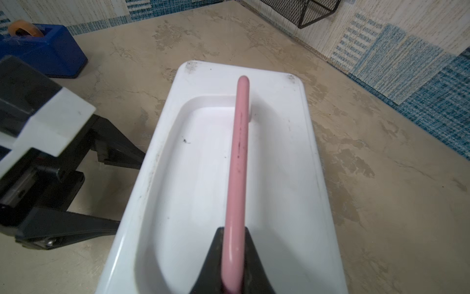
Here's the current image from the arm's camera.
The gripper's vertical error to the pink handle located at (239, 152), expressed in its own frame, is 4.5 centimetres up.
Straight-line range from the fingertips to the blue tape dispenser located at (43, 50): 42.6 centimetres.
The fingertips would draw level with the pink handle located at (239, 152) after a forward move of 1.4 centimetres.
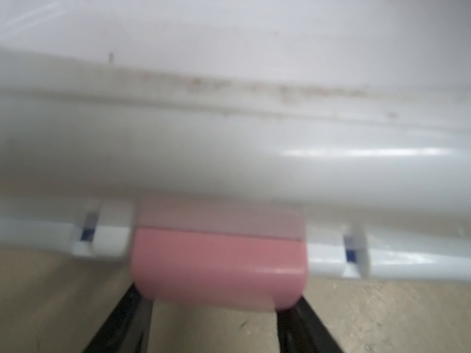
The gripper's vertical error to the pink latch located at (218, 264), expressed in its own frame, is 3.2 centimetres up.
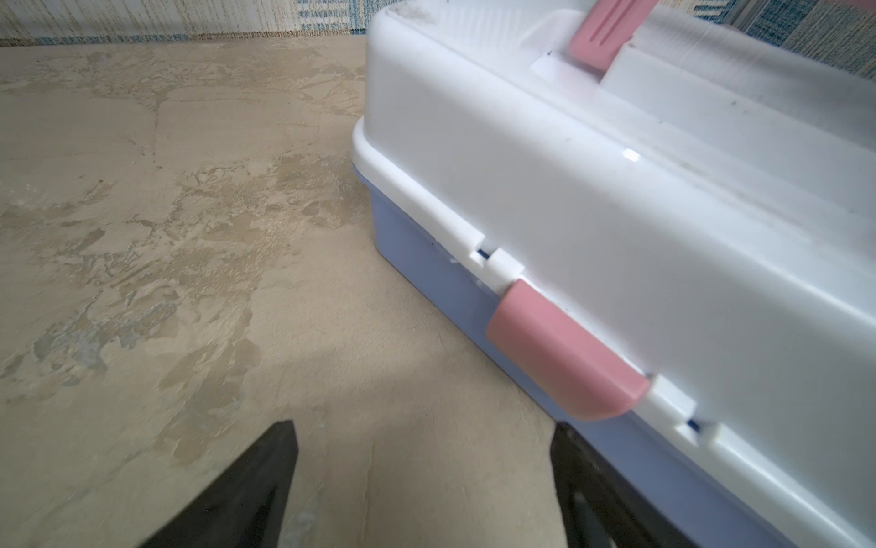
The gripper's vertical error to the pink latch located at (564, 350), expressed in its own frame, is 1.8 centimetres up.
